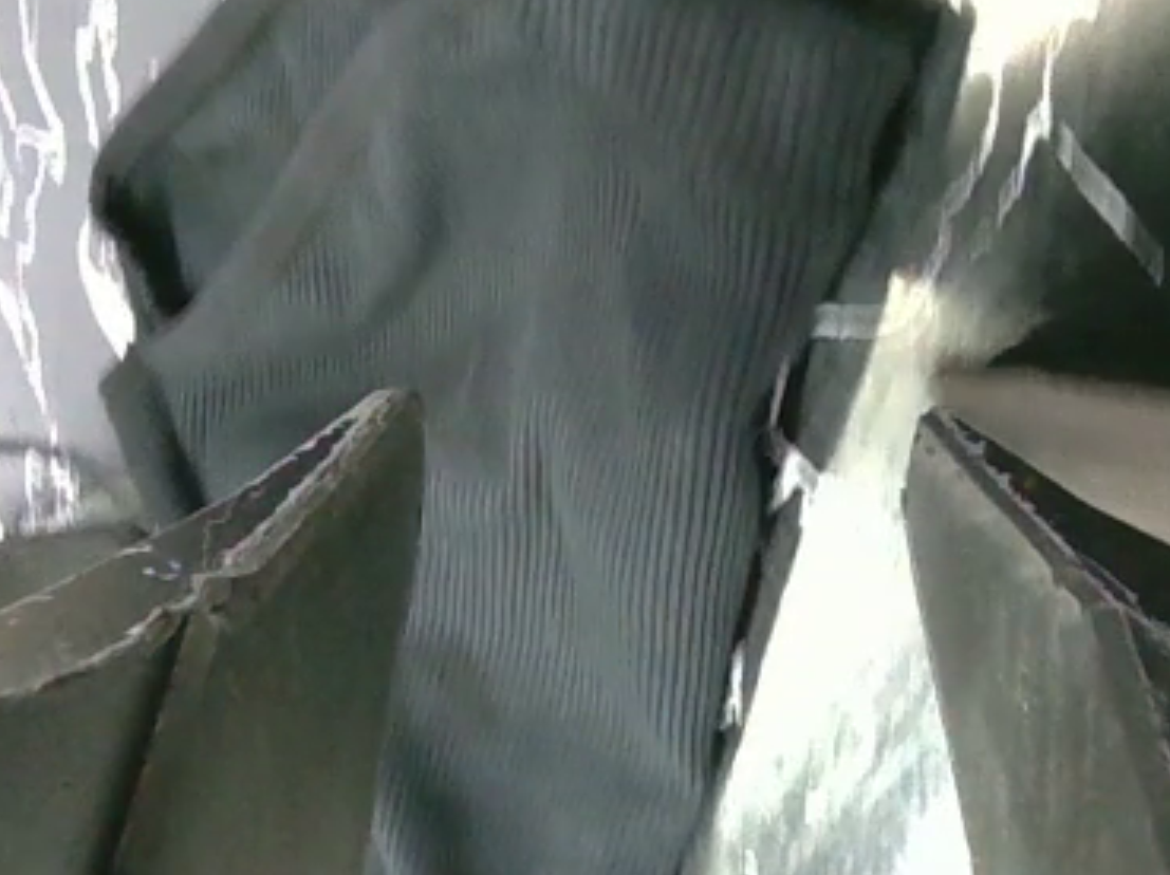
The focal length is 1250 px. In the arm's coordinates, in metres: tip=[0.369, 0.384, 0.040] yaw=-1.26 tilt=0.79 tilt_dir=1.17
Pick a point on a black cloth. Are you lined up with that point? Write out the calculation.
Black cloth: at (505, 166)
Spot straight below the gripper: (744, 370)
Offset right in the image ≈ -0.039 m
Offset up in the image ≈ 0.021 m
Image right, in the arm's axes = (cos(yaw), sin(yaw)) = (cos(-1.26), sin(-1.26)) = (0.306, -0.952)
Image up, in the arm's axes = (-sin(yaw), cos(yaw)) = (0.952, 0.306)
Move = offset right * image right + offset up * image up = -0.039 * (0.306, -0.952) + 0.021 * (0.952, 0.306) = (0.008, 0.044) m
Goal = tip + move = (0.369, 0.384) + (0.008, 0.044) = (0.377, 0.428) m
Length of the move = sqrt(0.008^2 + 0.044^2) = 0.045 m
Lined up (within 0.02 m)? 0.045 >= 0.02, so no
